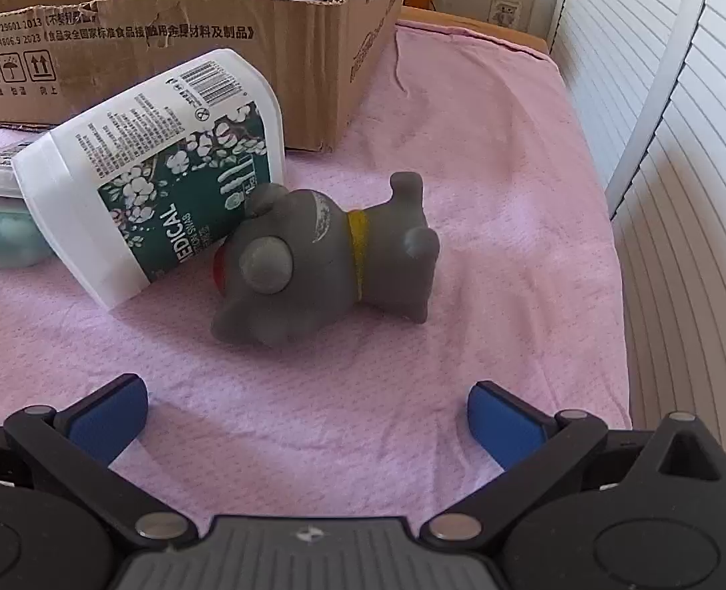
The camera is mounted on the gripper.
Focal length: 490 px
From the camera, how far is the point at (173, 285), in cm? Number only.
17.3

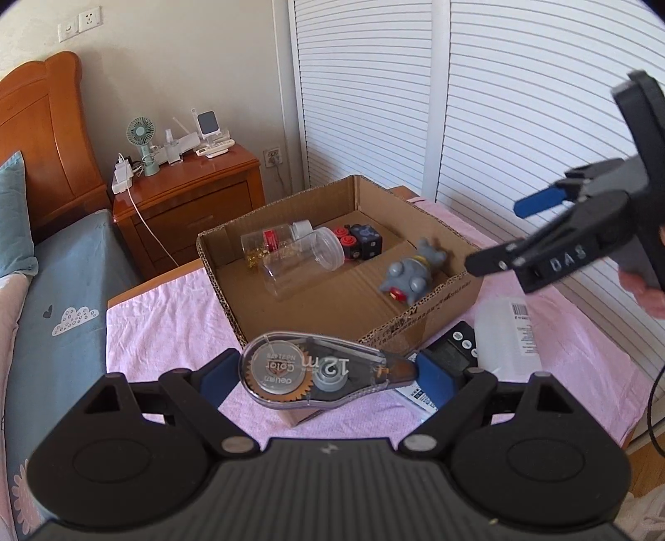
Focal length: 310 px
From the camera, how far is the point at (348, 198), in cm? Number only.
45.9

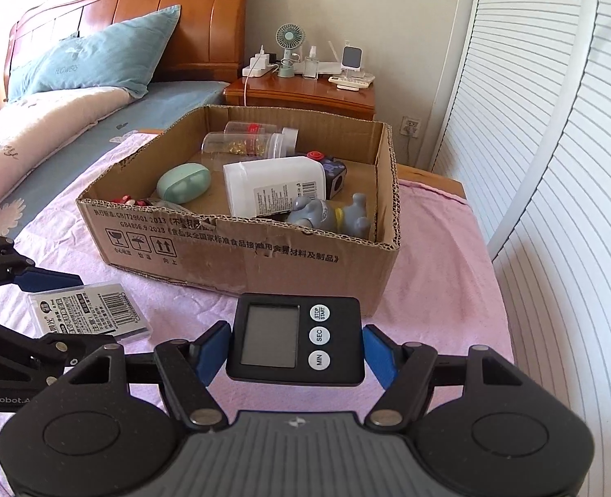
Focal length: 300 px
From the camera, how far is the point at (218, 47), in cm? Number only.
90.4

